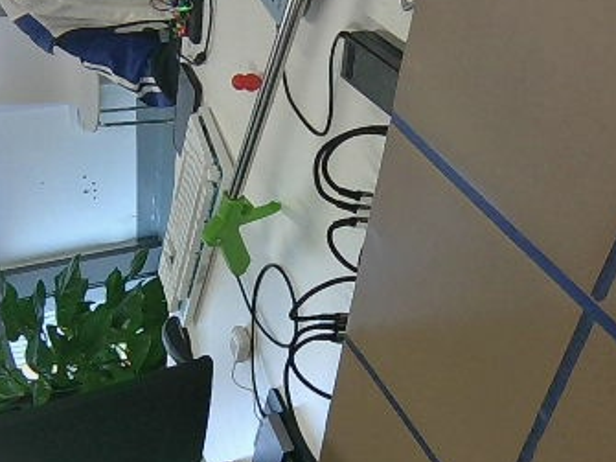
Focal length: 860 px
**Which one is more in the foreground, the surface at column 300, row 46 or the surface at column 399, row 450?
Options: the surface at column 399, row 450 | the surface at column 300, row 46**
the surface at column 399, row 450

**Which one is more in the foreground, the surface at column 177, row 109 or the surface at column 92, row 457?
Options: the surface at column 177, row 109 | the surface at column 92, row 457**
the surface at column 92, row 457

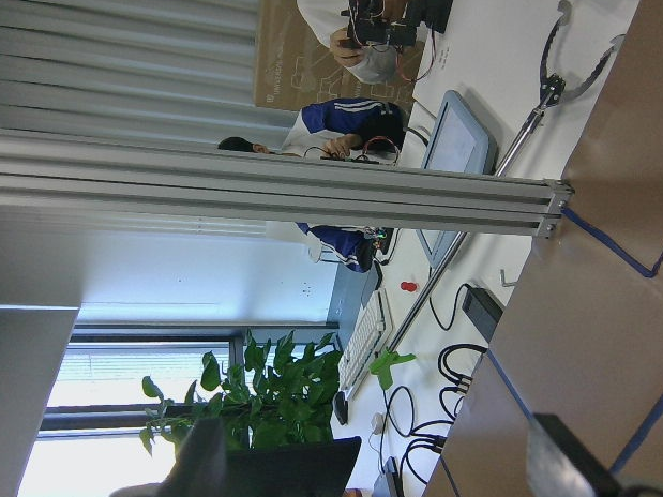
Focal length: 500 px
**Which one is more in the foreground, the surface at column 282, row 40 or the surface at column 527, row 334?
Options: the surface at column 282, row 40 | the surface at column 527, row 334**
the surface at column 527, row 334

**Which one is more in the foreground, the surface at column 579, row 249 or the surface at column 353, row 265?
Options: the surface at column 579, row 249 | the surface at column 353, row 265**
the surface at column 579, row 249

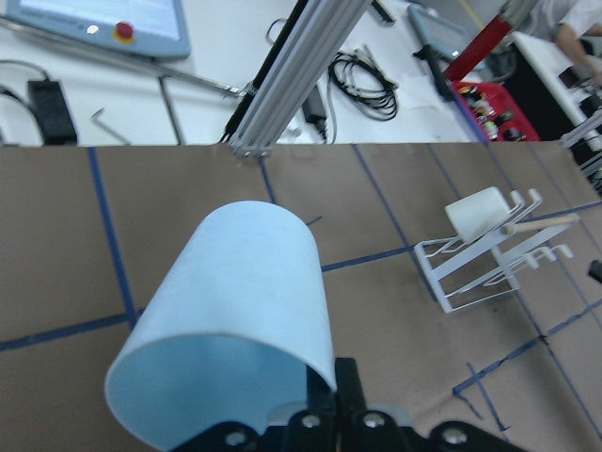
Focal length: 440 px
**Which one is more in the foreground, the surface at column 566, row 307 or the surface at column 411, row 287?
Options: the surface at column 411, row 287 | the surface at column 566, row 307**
the surface at column 411, row 287

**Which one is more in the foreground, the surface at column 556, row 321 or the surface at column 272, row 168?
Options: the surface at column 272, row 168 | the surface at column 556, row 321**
the surface at column 272, row 168

